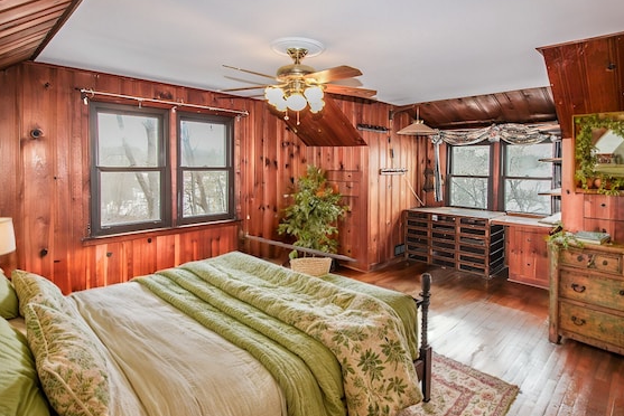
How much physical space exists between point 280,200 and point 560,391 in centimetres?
380

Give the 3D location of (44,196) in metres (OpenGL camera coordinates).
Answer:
(-2.37, 0.10, -3.61)

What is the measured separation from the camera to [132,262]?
4.14 meters

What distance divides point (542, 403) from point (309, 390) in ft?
5.65

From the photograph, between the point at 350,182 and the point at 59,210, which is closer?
the point at 59,210

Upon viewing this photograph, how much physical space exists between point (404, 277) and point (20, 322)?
413 cm

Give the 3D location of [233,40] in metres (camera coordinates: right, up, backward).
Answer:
(-0.55, 1.17, -2.84)

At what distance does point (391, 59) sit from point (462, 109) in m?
2.60

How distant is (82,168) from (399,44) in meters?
3.04

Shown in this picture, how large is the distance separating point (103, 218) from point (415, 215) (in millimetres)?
4067

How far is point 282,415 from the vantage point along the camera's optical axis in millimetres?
1613

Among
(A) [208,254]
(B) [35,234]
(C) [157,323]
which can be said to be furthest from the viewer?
(A) [208,254]

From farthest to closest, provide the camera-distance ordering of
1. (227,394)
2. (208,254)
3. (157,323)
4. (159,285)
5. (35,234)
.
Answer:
(208,254) → (35,234) → (159,285) → (157,323) → (227,394)

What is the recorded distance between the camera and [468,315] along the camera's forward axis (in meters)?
3.85

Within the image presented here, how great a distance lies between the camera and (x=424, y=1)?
7.02 ft

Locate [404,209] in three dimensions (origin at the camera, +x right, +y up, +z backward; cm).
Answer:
(140, -3, -597)

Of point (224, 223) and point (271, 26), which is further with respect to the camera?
point (224, 223)

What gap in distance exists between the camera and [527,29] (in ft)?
8.42

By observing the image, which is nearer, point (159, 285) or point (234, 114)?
point (159, 285)

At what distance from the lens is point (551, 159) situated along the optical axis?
15.6ft

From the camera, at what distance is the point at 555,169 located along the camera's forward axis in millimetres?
4982

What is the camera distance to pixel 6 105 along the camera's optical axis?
11.1 ft

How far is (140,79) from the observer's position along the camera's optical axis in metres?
4.10
